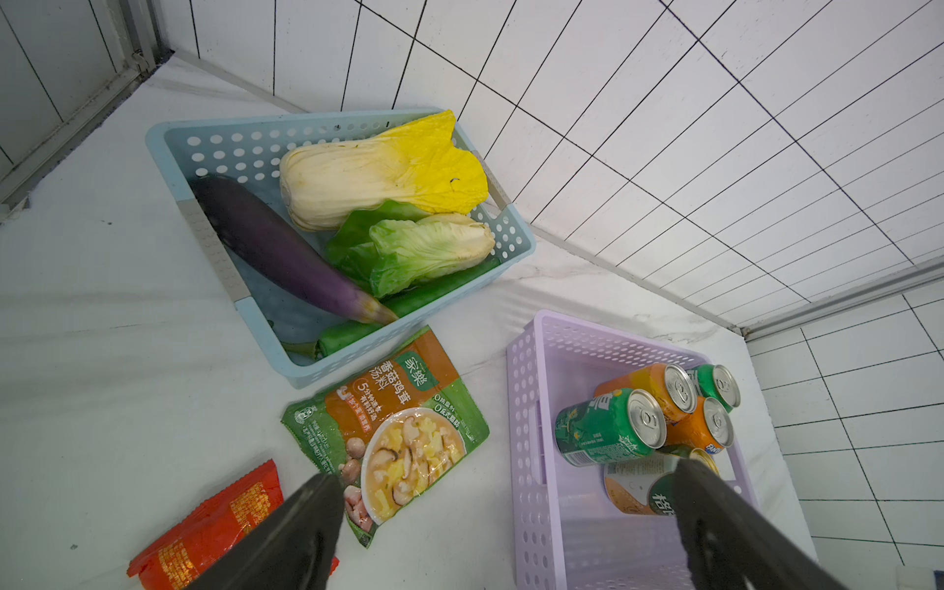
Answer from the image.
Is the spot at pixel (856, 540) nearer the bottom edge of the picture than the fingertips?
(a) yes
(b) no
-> (a) yes
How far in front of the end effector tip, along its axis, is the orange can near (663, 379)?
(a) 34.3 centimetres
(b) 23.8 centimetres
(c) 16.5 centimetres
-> (b) 23.8 centimetres
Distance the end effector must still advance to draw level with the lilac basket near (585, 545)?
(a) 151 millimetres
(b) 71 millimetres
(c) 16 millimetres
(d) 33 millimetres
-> (a) 151 millimetres
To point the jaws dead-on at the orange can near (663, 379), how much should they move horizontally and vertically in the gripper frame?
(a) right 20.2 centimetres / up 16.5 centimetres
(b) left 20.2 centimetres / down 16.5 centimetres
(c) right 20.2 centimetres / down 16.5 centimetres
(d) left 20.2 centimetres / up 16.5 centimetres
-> (c) right 20.2 centimetres / down 16.5 centimetres
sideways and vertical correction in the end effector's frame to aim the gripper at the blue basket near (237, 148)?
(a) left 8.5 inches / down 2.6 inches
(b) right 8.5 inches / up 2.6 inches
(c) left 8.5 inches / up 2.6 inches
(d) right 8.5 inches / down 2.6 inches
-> (c) left 8.5 inches / up 2.6 inches
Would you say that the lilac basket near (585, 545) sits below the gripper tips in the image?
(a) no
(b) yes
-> (b) yes
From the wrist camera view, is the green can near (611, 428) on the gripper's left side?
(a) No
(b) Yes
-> (a) No
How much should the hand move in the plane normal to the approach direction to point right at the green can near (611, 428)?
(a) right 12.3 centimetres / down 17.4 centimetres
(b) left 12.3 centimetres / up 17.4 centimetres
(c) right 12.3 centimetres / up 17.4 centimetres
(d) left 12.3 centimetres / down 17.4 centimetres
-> (a) right 12.3 centimetres / down 17.4 centimetres
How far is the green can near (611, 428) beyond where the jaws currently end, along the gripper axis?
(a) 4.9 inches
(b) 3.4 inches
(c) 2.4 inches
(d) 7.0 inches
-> (d) 7.0 inches
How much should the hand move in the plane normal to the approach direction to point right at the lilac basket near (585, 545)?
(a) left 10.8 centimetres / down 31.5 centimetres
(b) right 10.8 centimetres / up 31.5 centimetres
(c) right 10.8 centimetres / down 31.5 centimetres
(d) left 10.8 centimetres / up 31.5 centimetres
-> (c) right 10.8 centimetres / down 31.5 centimetres
